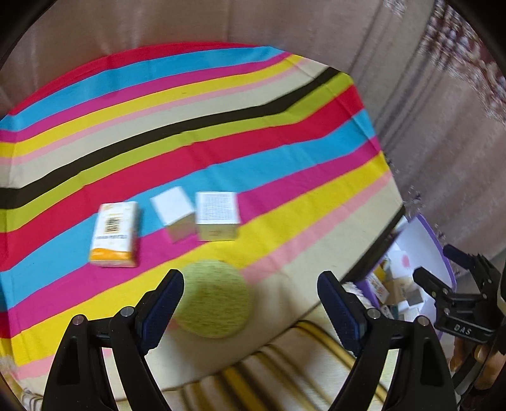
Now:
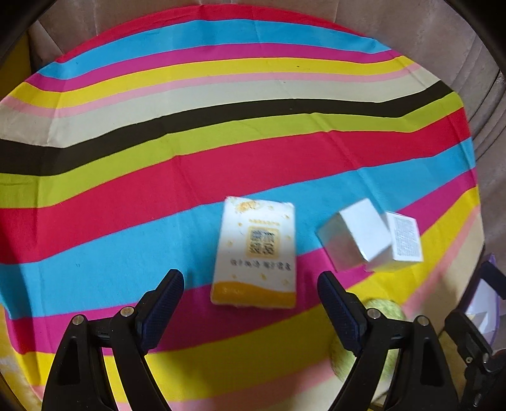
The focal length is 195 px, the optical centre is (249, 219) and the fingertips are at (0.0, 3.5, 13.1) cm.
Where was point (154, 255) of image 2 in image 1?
[72, 247]
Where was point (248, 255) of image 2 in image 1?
[104, 233]
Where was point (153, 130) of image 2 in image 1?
[73, 169]
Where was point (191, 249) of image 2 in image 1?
[89, 238]
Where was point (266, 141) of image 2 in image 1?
[141, 163]
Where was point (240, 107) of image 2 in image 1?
[130, 141]
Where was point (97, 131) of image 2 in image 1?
[40, 174]
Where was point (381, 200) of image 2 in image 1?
[225, 186]
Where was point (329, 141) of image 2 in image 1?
[189, 152]
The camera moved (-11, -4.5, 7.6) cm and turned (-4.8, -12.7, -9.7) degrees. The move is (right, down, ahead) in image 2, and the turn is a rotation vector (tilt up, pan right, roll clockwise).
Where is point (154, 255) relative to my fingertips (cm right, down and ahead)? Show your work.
Same point in image 1: (72, 247)
Lens distortion: too large to triangulate
Estimated depth: about 13.9 cm
Right of the camera: about -7.5 cm
Down from the camera: about 2.9 cm
From the fingertips = (right, down, depth) - fingertips = (-7.5, 2.9, 13.9) - (0.0, 3.5, 13.1) = (-7.5, -0.6, 0.8) cm
Between the fingers? no
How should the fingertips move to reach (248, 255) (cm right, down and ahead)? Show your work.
Same point in image 1: (104, 233)
Lens distortion: too large to triangulate
Estimated depth: about 11.7 cm
Right of the camera = (x - centre x) * depth / focal length = (248 - 249) * 11.7 / 195 = -0.1 cm
Down from the camera = (y - centre y) * depth / focal length = (255 - 219) * 11.7 / 195 = 2.2 cm
From the fingertips = (right, down, depth) - fingertips = (-0.1, 2.2, 11.7) - (0.0, 3.5, 13.1) = (-0.1, -1.3, -1.4) cm
Between the fingers? maybe
